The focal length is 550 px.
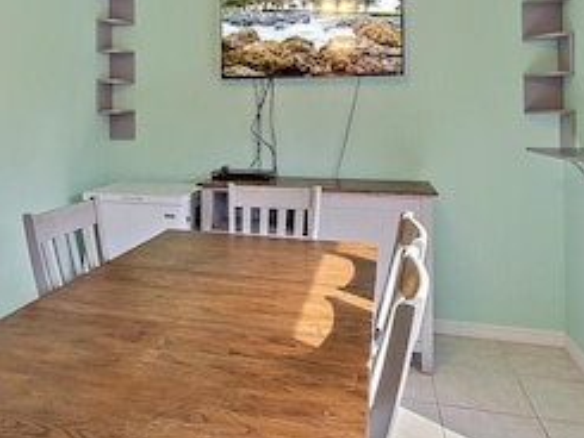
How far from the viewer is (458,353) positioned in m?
3.34

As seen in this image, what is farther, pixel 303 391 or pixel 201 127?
pixel 201 127

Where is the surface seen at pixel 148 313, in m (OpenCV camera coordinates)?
(-0.38, 0.23, 1.47)

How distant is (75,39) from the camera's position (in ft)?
10.6

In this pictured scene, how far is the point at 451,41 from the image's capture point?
329cm

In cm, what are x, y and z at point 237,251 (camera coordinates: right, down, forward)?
(-22, 10, 205)

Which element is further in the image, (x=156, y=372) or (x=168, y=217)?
(x=168, y=217)

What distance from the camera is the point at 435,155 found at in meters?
3.42

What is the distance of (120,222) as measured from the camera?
326 cm

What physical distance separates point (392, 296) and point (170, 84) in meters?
2.70

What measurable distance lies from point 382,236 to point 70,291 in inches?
72.5

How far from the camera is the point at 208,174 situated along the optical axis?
3.71 m

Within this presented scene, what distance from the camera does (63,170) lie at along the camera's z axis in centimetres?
322

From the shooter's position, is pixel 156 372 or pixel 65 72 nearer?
pixel 156 372

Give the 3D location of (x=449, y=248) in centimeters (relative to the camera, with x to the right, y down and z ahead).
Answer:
(89, 13, 349)

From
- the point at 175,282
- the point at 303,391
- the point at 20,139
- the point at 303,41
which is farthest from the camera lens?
the point at 303,41

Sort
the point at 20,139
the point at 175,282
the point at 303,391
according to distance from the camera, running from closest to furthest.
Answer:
the point at 303,391 < the point at 175,282 < the point at 20,139

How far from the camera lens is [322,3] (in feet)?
10.8

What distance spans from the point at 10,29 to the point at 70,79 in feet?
1.97

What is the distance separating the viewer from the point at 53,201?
3.16 meters

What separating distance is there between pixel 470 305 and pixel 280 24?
203 cm

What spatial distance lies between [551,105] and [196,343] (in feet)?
8.94

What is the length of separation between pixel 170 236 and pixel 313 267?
2.19 feet
